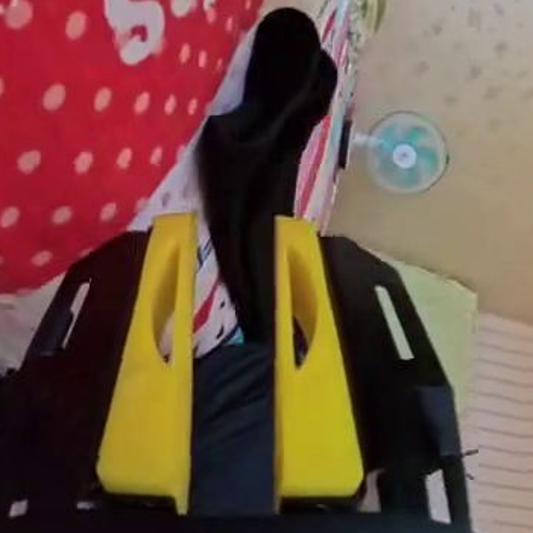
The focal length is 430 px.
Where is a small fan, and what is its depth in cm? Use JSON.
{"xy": [404, 149], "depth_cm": 165.8}
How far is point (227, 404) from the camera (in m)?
0.313
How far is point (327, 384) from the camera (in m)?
0.077
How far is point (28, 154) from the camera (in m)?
0.120
